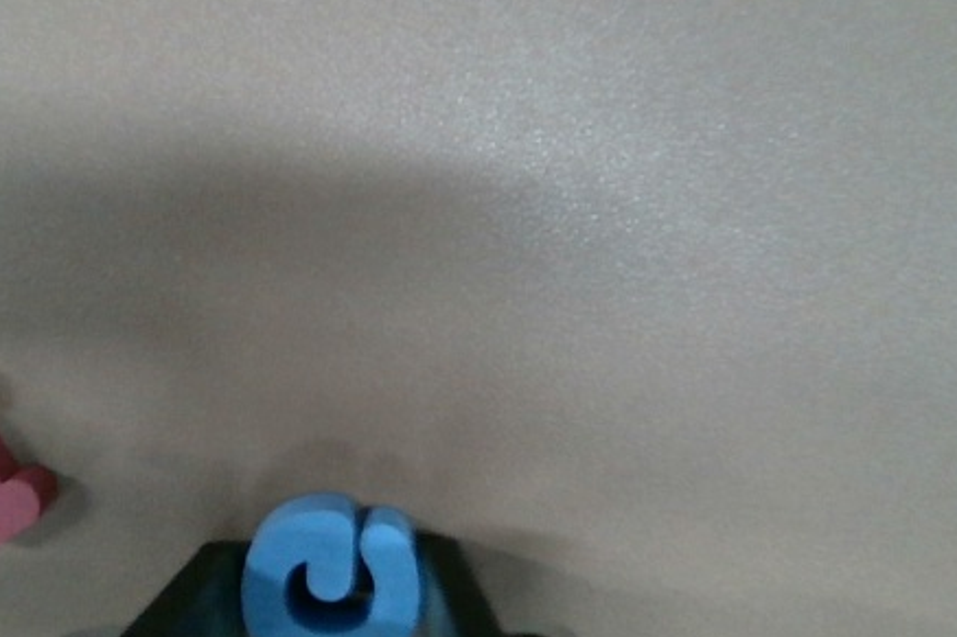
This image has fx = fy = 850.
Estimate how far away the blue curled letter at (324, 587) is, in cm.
13.7
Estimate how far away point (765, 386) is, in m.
0.147
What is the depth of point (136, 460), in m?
0.148
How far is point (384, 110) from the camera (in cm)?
14.1
